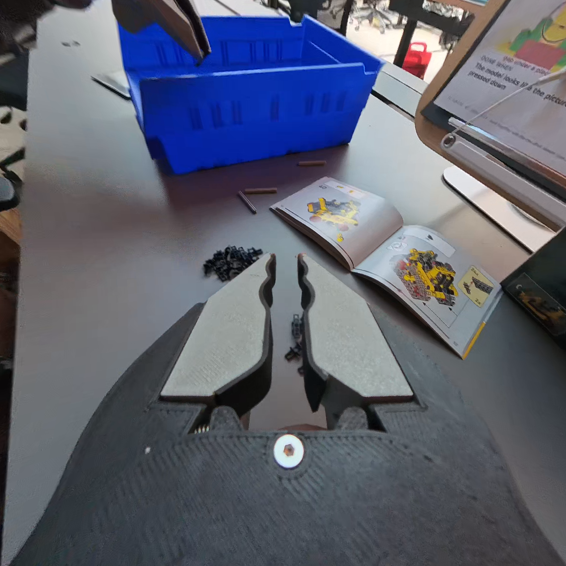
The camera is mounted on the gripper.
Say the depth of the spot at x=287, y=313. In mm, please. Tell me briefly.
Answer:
The spot at x=287, y=313 sits 218 mm from the camera.
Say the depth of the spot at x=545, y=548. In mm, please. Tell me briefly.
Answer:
The spot at x=545, y=548 sits 41 mm from the camera.
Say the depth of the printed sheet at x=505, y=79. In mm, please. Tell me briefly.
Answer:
The printed sheet at x=505, y=79 sits 236 mm from the camera.
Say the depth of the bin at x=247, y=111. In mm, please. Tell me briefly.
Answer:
The bin at x=247, y=111 sits 278 mm from the camera.
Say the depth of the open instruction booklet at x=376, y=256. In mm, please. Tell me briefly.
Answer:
The open instruction booklet at x=376, y=256 sits 254 mm from the camera.
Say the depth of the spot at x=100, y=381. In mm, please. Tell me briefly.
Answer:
The spot at x=100, y=381 sits 180 mm from the camera.
